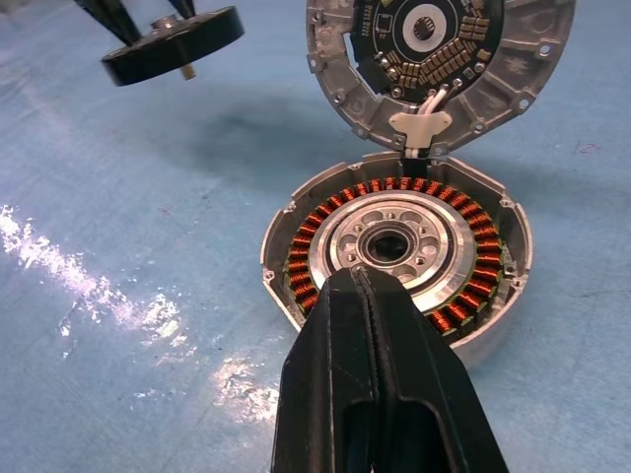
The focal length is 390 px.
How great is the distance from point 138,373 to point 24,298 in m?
0.106

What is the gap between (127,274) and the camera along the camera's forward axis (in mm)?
215

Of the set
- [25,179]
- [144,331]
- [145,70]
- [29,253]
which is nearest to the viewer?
[144,331]

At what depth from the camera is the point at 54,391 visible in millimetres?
179

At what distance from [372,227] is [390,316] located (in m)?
0.081

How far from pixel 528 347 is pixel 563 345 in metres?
0.011

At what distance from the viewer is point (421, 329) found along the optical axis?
0.240 ft

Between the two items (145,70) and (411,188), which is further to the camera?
(145,70)

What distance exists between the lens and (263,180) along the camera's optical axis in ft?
0.779

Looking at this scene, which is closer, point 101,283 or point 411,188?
point 411,188

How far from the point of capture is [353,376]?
0.205 ft

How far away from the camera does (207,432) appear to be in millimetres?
150

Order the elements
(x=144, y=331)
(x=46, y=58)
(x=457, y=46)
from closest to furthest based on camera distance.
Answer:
(x=457, y=46), (x=144, y=331), (x=46, y=58)

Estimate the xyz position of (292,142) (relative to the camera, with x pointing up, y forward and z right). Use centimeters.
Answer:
(6.2, 25.4, -1.1)

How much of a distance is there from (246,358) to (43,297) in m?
0.138

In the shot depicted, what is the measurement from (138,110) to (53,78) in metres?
0.204

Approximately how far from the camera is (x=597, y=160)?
183mm

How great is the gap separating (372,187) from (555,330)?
0.290ft

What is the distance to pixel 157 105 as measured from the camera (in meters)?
0.337

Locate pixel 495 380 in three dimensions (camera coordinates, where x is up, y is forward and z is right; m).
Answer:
(-0.050, 0.136, 0.065)

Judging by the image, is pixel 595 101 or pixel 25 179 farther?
pixel 25 179

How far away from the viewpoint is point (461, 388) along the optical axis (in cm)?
6.3

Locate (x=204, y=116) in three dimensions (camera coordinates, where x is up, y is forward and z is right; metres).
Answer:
(0.094, 0.304, -0.082)
